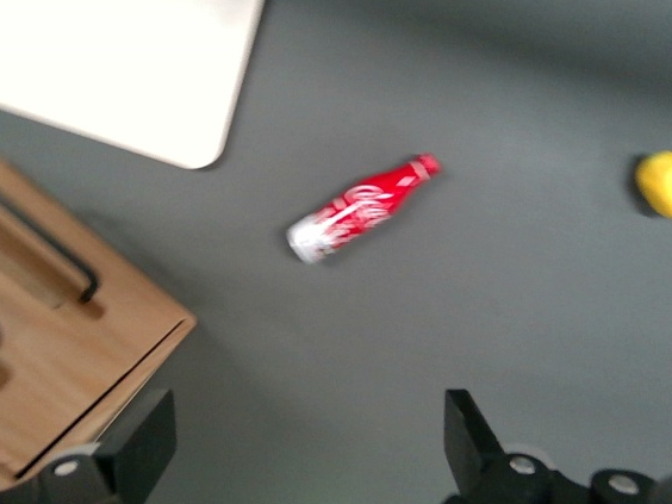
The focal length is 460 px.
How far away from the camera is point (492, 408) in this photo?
634mm

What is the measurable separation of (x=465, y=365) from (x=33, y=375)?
1.611 feet

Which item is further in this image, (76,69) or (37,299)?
(76,69)

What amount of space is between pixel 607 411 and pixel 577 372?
75 mm

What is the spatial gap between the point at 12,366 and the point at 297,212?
334 mm

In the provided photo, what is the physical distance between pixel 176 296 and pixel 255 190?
18.1 centimetres

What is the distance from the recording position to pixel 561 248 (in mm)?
582

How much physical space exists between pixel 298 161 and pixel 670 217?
46.8cm

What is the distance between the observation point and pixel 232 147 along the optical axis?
1.864 ft

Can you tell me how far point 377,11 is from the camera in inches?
20.70

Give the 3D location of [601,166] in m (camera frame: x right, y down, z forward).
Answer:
(0.325, -0.105, 0.558)

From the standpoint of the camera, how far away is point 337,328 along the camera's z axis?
0.615 meters

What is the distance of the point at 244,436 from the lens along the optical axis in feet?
2.153

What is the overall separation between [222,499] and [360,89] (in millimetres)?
610

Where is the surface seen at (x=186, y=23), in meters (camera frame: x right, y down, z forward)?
(-0.178, -0.273, 0.535)

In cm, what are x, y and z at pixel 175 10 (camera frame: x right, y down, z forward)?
(-19.0, -28.7, 53.2)

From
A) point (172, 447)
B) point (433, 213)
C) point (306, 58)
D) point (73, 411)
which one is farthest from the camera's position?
point (433, 213)

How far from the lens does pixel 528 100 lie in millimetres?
543

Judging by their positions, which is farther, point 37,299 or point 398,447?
point 398,447

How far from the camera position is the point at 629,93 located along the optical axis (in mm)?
538

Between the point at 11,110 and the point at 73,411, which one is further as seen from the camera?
the point at 11,110

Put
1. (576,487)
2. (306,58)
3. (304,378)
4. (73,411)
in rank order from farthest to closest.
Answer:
1. (304,378)
2. (306,58)
3. (73,411)
4. (576,487)

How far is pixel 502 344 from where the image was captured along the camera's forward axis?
61.3 cm
